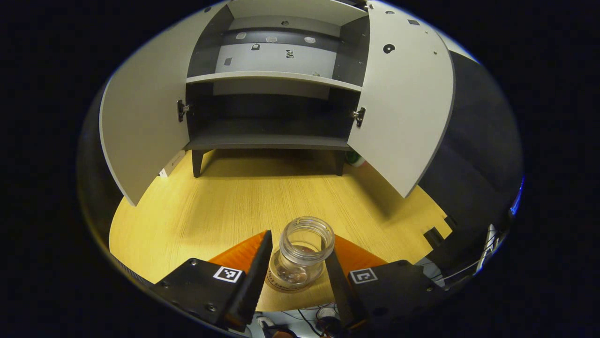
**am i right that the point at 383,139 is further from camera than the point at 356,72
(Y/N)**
N.

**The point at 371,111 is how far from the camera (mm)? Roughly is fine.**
285 mm.

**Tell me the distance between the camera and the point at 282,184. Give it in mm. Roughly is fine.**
375 mm.

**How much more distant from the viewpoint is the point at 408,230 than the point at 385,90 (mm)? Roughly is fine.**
37 mm.

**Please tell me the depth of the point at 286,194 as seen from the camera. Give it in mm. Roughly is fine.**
349 mm.

